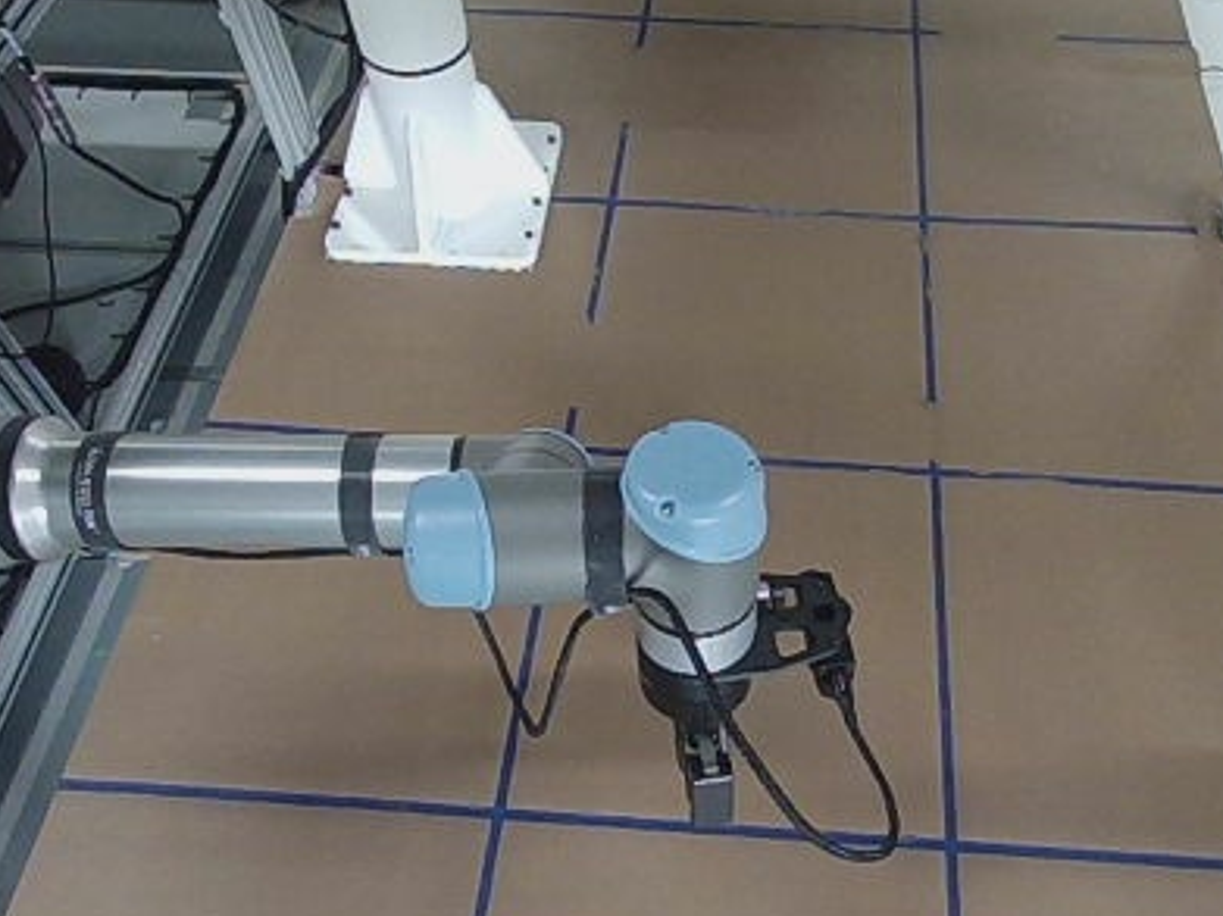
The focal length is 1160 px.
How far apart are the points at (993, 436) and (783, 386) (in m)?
0.238
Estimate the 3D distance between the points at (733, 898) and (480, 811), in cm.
23.7
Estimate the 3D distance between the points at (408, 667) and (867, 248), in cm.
75.3
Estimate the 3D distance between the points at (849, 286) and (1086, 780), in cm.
64.7
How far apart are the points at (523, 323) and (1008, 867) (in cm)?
79.7
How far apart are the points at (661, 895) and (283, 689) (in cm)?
41.0
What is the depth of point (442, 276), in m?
1.403
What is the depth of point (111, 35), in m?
3.132
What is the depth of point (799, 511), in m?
1.207
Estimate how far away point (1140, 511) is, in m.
1.212
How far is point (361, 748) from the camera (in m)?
1.059
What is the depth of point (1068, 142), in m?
1.563
